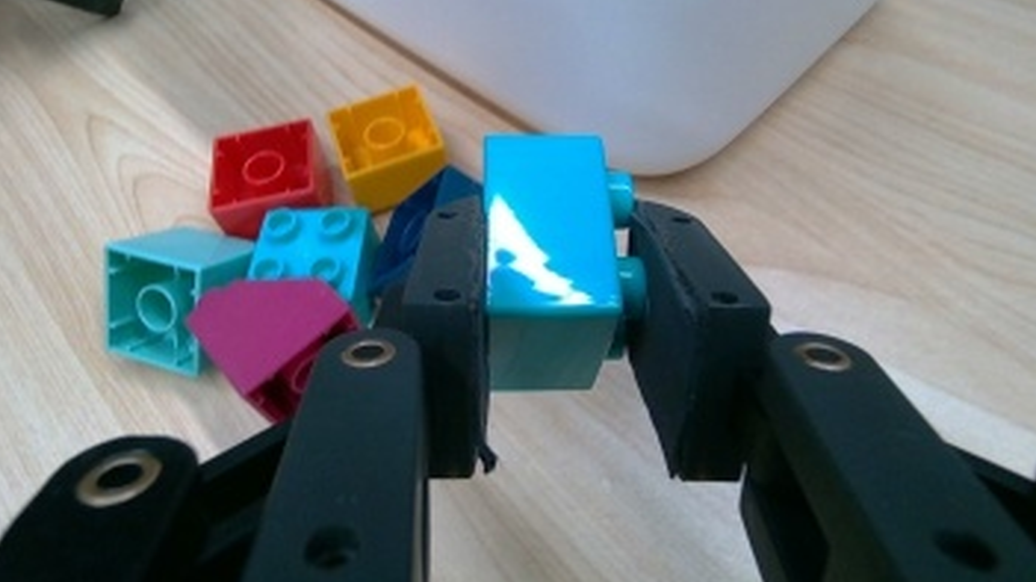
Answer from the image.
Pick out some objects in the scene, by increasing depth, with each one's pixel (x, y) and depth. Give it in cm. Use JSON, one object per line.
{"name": "turquoise toy brick", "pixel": [559, 291], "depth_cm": 10.9}
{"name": "red toy brick", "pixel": [264, 338], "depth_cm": 15.2}
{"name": "turquoise toy brick", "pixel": [337, 246], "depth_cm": 18.0}
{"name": "turquoise toy brick", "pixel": [154, 279], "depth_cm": 18.1}
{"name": "blue toy brick", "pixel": [396, 252], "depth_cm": 18.5}
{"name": "yellow toy brick", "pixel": [391, 143], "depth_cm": 20.0}
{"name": "red toy brick", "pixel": [258, 172], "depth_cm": 20.3}

